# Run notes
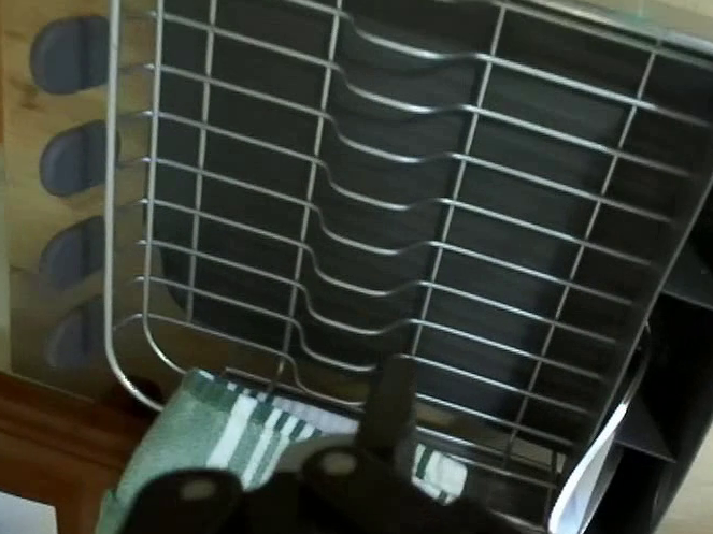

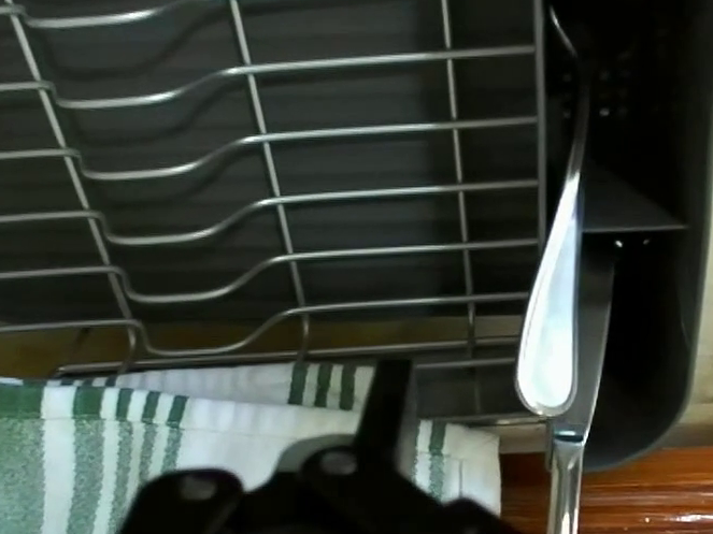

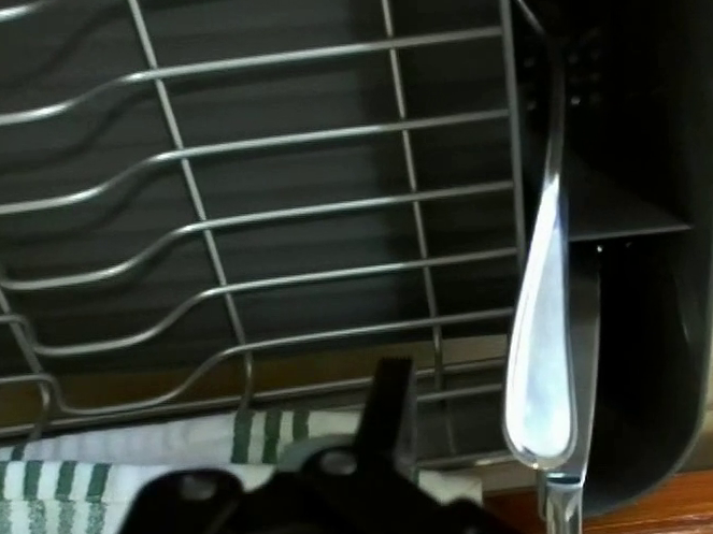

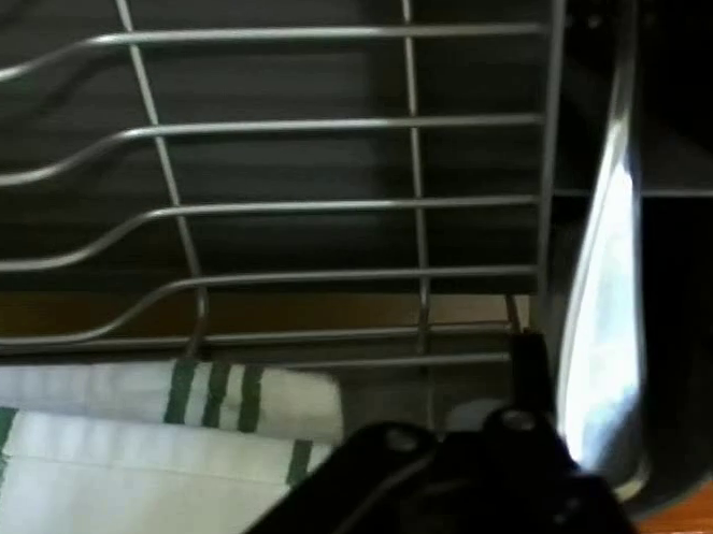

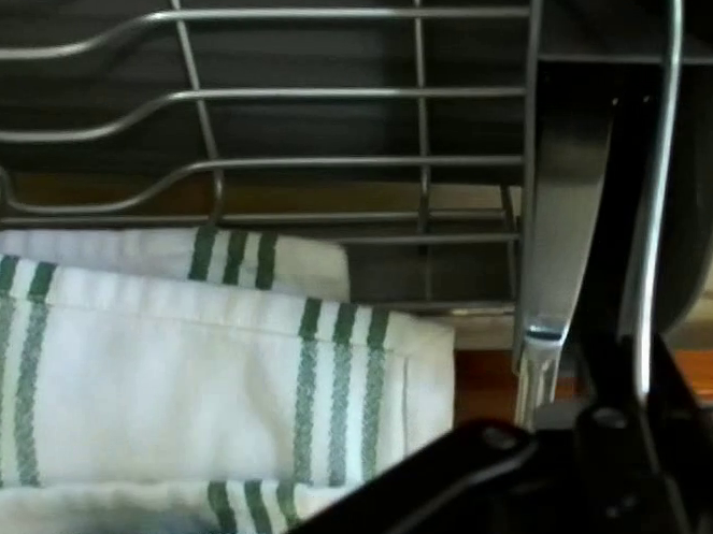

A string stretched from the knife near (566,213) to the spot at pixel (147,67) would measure 17 cm.
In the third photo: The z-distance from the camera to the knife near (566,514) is 25 cm.
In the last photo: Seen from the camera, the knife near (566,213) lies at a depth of 23 cm.
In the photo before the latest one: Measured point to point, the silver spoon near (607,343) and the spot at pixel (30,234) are 22 cm apart.
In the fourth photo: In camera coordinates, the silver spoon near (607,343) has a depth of 16 cm.
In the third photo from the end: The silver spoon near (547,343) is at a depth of 20 cm.
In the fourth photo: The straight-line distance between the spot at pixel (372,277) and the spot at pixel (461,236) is 4 cm.
